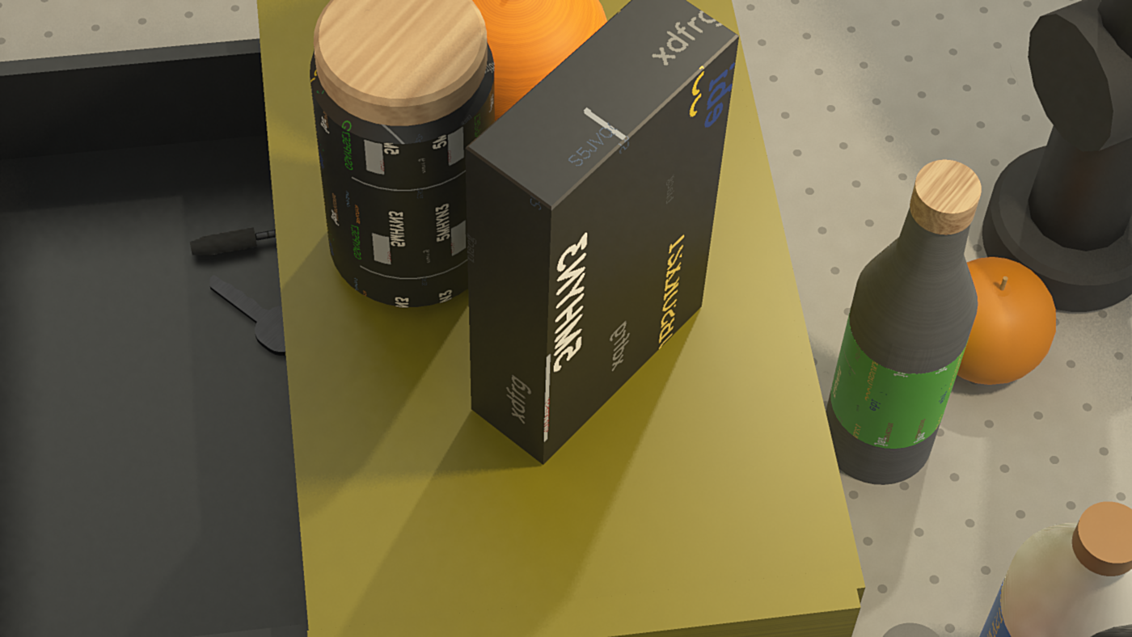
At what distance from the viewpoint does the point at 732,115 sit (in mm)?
955

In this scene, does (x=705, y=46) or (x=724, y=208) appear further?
(x=724, y=208)

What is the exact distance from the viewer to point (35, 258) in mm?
1019

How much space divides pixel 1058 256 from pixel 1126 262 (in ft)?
0.123

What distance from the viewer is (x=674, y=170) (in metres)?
0.787

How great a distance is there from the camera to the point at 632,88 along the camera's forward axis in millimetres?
746

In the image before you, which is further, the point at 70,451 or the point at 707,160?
the point at 70,451

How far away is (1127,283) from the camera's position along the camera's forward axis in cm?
125.1

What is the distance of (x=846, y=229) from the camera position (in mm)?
1295

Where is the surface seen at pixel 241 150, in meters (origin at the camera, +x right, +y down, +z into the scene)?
(-0.151, -0.078, 1.054)

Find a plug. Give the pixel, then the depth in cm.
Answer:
(229, 241), 101.6 cm

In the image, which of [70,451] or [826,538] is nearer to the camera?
[826,538]

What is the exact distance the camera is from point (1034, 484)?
3.966ft

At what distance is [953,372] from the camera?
1.128 meters

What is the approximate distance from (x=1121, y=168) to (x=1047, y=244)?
8.0 cm

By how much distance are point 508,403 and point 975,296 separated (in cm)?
33.9

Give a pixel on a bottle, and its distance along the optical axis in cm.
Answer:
(906, 334), 108.5 cm

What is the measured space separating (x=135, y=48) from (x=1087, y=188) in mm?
563

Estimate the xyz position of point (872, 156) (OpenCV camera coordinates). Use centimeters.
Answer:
(18.0, -9.5, 132.3)
